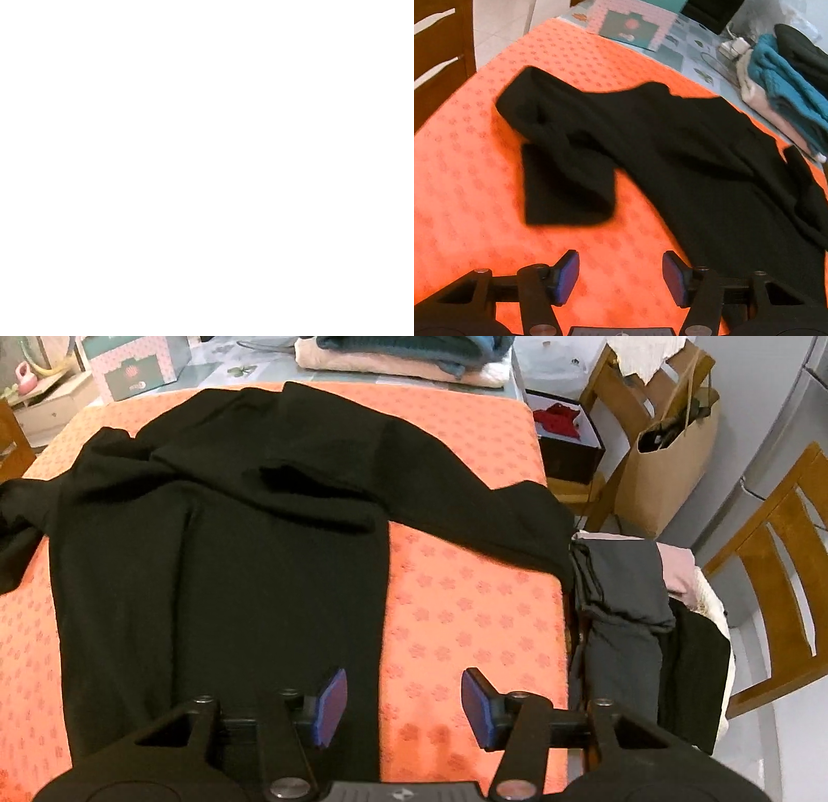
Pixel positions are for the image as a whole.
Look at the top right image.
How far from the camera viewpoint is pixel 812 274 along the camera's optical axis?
0.34m

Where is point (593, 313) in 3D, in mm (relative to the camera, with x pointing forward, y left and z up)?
(212, 25, -131)

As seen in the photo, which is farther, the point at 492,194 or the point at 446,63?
the point at 446,63

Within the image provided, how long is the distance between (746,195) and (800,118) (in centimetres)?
33.9

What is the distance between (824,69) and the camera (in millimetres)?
469

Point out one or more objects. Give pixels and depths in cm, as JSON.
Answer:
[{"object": "black long-sleeved garment", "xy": [696, 166], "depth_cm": 34.3}, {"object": "orange flower-print mat", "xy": [449, 194], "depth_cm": 22.2}]

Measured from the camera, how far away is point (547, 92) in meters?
0.29

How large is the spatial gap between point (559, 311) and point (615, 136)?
20.4cm

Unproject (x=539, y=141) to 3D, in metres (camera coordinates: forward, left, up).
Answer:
(0.235, 0.075, 0.025)

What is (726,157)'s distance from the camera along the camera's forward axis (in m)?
0.35

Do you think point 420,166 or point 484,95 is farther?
point 484,95

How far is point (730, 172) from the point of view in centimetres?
35.5

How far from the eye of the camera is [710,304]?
0.234ft

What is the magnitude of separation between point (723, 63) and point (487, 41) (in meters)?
1.66

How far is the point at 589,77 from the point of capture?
0.40 metres

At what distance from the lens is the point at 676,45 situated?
0.63 metres

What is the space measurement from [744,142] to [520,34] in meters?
1.92

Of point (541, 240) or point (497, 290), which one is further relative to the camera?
point (541, 240)
